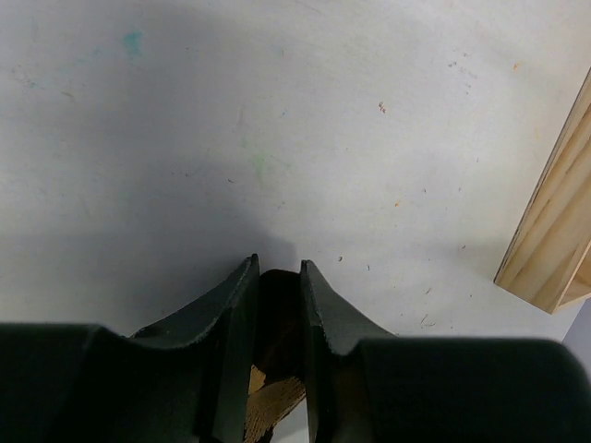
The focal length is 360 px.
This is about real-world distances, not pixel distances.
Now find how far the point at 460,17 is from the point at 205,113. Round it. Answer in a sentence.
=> The distance is about 13 centimeters.
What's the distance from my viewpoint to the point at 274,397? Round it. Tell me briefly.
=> 17 centimeters or so.
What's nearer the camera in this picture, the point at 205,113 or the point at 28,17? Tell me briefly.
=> The point at 28,17, I think.
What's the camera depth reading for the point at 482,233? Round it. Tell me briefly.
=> 27 centimeters or so.
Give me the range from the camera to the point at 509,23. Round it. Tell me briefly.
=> 19 centimeters.
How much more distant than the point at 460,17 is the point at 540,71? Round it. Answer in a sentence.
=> My estimate is 6 centimeters.
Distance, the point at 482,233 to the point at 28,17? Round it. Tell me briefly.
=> Best guess: 28 centimeters.
